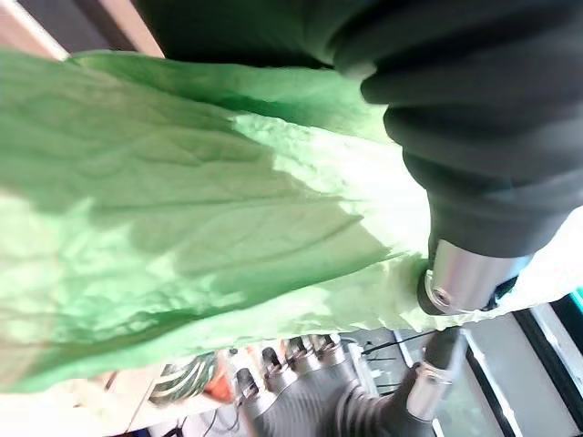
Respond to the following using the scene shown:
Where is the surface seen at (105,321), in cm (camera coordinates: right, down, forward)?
(-6.2, 2.8, 9.2)

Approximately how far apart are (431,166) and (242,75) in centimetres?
6.8

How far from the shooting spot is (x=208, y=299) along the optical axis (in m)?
0.096

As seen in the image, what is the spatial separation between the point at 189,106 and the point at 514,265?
0.357 ft

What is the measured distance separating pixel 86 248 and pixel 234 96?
0.069 metres

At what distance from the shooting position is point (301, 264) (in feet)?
0.323

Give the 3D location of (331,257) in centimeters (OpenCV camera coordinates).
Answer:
(1.2, 0.8, 10.1)

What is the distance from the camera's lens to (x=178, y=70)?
9.8cm

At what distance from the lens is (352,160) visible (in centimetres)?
11.1

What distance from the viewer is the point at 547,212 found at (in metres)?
0.058

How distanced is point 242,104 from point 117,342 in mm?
93

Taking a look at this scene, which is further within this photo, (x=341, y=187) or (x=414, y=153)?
(x=341, y=187)

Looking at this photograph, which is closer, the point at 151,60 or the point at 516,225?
the point at 516,225

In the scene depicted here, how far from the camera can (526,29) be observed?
0.121 feet

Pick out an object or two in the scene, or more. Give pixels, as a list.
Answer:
- crinkled green leaf [199, 228]

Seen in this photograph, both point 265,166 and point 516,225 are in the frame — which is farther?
point 265,166

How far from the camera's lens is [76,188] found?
85 mm

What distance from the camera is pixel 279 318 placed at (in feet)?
0.328
